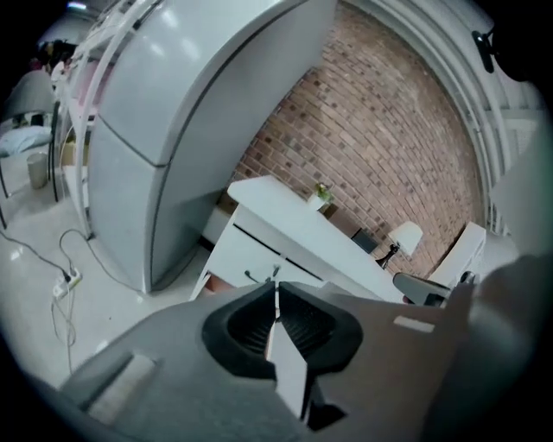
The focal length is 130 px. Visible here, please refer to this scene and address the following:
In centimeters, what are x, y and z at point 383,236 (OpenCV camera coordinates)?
(84.2, 13.0, 85.2)

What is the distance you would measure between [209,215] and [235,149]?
492mm

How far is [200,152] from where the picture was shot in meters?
0.343

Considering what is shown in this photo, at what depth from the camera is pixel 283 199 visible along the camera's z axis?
0.424 meters

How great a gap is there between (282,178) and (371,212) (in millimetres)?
661

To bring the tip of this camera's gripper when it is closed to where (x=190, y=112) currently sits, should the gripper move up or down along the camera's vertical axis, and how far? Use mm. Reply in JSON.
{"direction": "up", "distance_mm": 287}

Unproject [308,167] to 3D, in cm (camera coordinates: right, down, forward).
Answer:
(19.3, -31.3, 74.3)

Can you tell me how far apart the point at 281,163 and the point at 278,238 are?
1.910 feet

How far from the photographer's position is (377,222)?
81.9 cm

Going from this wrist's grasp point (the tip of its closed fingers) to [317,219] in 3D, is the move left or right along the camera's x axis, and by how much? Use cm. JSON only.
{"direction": "right", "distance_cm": 16.6}

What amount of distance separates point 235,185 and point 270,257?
0.624 feet

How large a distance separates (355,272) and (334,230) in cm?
33.5

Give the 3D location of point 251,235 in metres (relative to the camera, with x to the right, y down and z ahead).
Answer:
(-0.059, 0.038, 0.314)

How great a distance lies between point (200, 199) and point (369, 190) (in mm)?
998

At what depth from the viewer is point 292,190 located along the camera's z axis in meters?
0.799

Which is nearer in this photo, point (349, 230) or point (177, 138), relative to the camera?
point (177, 138)

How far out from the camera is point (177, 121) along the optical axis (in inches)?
7.58

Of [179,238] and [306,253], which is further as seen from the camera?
[179,238]

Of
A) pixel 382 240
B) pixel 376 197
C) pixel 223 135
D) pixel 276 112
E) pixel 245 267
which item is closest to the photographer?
pixel 245 267

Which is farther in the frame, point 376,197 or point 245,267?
point 376,197

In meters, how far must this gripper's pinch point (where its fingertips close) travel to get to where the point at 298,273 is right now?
0.242

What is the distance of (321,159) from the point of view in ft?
2.352

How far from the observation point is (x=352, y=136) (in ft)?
2.118

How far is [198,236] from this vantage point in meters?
0.875

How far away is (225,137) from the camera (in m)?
0.409

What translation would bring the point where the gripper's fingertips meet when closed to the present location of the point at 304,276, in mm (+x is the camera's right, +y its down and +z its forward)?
(69, 102, 222)

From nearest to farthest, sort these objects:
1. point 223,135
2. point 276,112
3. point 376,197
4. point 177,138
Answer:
point 177,138 < point 223,135 < point 276,112 < point 376,197
